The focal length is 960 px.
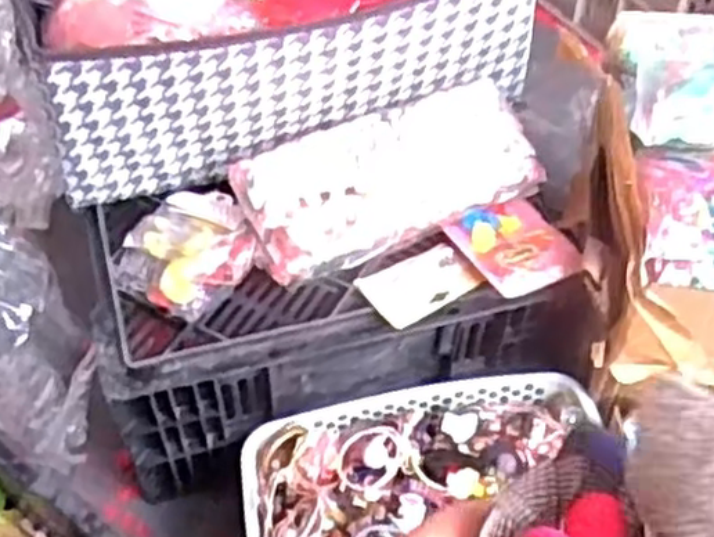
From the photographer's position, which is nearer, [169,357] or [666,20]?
[169,357]

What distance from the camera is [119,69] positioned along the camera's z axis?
2.217ft

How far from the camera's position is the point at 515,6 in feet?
2.519

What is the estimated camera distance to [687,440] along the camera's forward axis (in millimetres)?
274

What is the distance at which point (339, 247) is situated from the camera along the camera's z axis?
72.7 centimetres

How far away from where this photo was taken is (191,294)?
0.720m

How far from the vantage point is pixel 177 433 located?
2.570 ft

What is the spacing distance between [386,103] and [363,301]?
0.169 m

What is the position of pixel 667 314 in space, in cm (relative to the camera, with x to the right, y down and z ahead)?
(22.5, 3.4, 68.6)

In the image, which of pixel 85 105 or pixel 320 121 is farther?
pixel 320 121

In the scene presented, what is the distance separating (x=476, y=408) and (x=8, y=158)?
23.68 inches

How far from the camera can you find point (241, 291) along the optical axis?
76.5 cm

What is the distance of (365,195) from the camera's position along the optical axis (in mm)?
729

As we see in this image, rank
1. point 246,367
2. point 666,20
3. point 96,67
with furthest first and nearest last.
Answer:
point 666,20
point 246,367
point 96,67

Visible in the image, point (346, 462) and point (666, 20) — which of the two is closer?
point (346, 462)

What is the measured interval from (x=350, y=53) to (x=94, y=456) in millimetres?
414

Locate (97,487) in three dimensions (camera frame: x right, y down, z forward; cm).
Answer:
(-22.8, 19.3, 85.5)

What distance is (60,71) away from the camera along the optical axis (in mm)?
668

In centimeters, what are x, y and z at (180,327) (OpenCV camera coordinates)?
(-13.4, 4.5, 73.8)

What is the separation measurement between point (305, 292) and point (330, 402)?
0.115 meters

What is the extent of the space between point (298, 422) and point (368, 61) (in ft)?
0.967

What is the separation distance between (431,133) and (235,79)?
6.25 inches

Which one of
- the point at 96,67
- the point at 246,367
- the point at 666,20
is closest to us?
the point at 96,67
